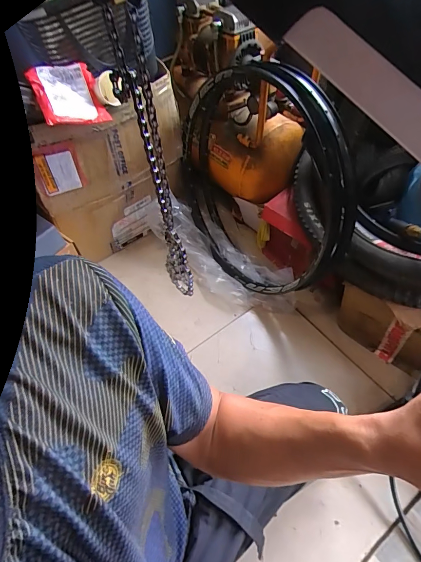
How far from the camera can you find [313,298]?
1092 mm

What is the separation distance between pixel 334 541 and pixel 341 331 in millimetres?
506

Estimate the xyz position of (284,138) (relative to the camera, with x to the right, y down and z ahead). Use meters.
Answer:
(0.217, -0.415, 1.028)

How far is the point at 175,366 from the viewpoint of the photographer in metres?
0.34

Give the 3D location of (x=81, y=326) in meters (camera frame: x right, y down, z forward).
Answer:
(-0.095, 0.033, 0.258)

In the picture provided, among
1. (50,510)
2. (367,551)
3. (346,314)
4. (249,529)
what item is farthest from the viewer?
(346,314)

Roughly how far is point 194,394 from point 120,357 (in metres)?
0.11

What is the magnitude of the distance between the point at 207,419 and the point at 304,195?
82.3cm

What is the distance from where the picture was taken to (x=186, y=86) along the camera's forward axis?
3.692 ft

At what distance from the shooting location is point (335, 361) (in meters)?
1.03

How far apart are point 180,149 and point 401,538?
44.69 inches

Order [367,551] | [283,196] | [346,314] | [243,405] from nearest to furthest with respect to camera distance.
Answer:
[243,405] → [367,551] → [346,314] → [283,196]

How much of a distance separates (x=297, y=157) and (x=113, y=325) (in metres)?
0.93

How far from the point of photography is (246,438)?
0.35 m

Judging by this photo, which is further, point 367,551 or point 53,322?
point 367,551

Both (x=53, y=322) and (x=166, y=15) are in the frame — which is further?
(x=166, y=15)

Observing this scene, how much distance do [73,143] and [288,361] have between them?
2.814ft

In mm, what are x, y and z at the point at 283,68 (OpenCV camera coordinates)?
(156, -453, 750)

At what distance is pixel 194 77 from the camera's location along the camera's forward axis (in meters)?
1.19

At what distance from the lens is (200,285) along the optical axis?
3.696 ft

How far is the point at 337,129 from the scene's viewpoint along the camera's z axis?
75.6 cm

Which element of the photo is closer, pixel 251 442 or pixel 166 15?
pixel 251 442

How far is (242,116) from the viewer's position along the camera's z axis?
41.74 inches
